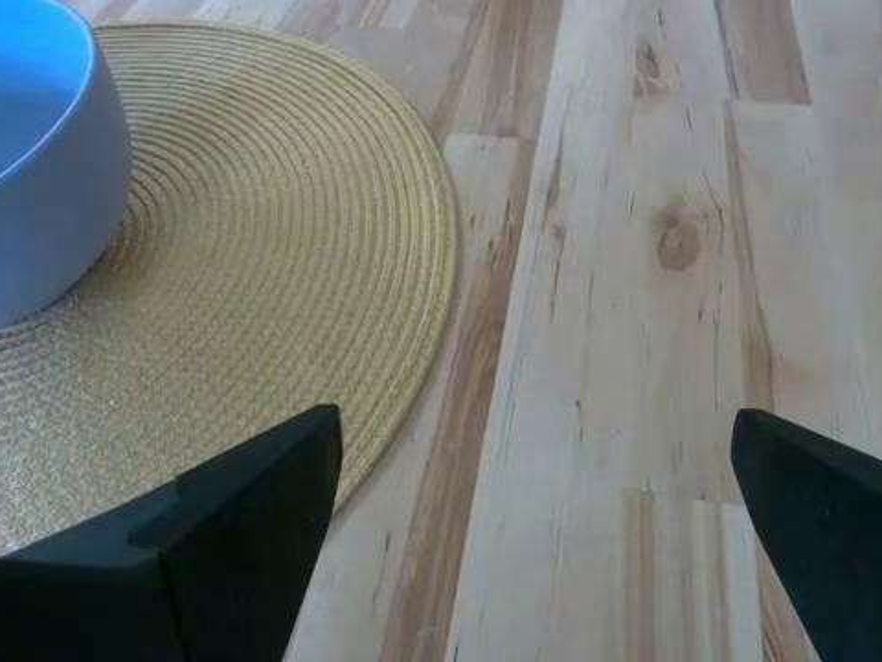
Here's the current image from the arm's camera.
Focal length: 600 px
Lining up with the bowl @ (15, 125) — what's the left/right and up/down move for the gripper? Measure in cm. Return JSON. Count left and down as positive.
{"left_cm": 21.8, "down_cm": -5.4}
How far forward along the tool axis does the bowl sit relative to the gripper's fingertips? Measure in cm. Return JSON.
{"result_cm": 17.3}
